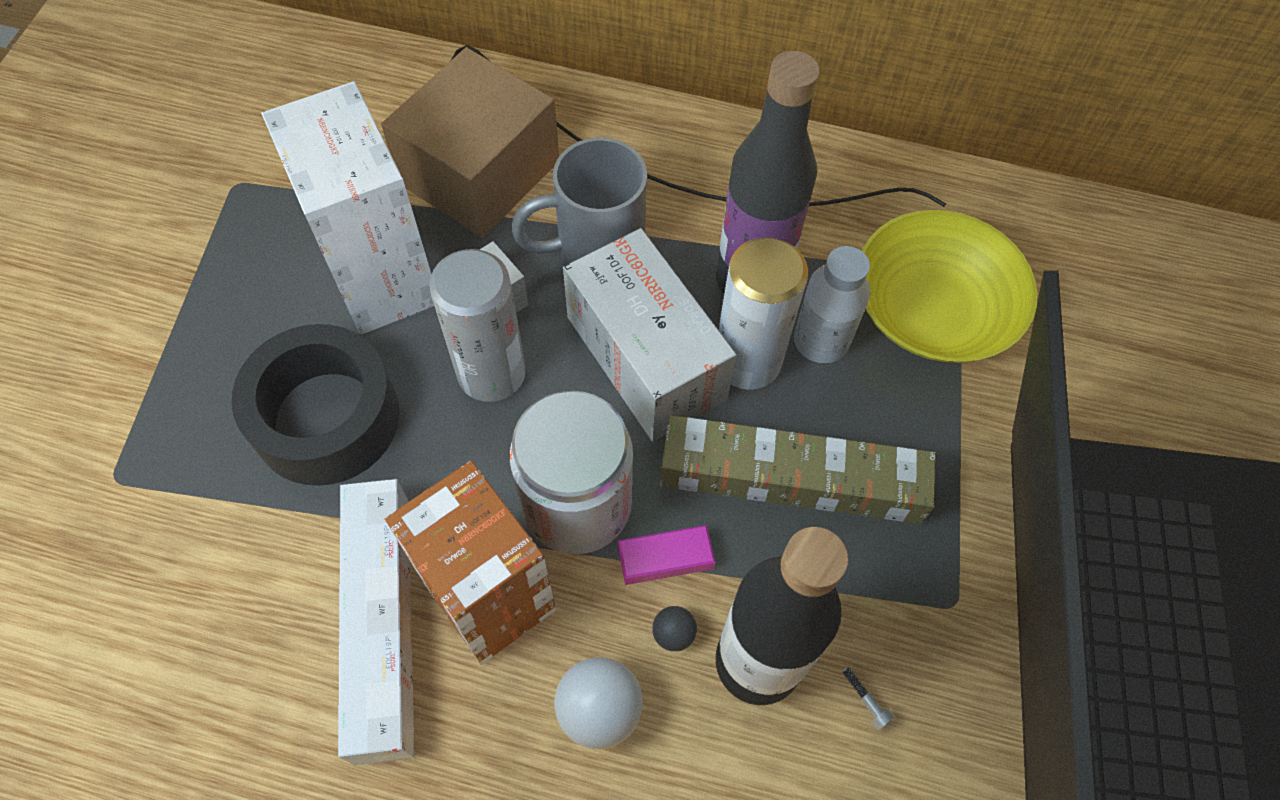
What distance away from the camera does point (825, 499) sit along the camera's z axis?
726mm

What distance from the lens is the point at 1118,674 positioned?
26.93 inches

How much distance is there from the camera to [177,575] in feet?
2.351

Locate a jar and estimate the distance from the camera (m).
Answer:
(573, 471), 0.634 m

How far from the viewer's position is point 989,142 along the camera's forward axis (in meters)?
1.151

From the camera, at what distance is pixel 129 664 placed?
688 mm

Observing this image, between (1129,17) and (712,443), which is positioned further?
(1129,17)

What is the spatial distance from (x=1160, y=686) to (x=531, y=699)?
42.1 cm

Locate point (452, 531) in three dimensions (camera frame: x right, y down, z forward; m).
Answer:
(-0.111, 0.078, 0.602)

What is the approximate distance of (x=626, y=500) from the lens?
2.263 ft

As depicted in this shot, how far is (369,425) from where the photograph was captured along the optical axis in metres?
0.717

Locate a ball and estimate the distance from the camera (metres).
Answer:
(674,628), 0.675 metres

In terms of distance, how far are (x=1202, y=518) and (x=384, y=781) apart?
23.59 inches

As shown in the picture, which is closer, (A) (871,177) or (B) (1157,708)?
(B) (1157,708)

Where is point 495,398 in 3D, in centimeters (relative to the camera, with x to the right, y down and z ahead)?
(-11.0, -0.1, 77.2)

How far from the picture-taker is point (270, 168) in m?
0.878

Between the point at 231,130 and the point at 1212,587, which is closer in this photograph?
the point at 1212,587

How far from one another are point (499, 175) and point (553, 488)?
0.994 feet

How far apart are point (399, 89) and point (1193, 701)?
797 millimetres
